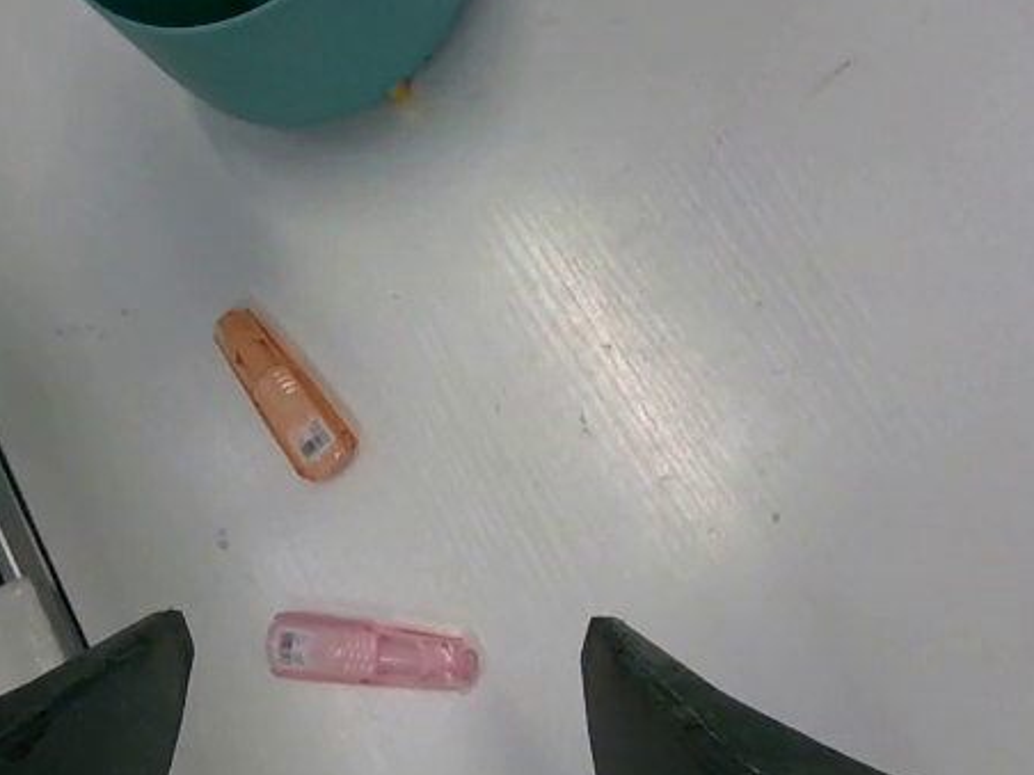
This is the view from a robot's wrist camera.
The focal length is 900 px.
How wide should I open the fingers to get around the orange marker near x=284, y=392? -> 3 cm
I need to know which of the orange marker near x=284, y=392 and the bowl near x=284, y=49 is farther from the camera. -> the orange marker
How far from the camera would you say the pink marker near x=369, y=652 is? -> 35 cm
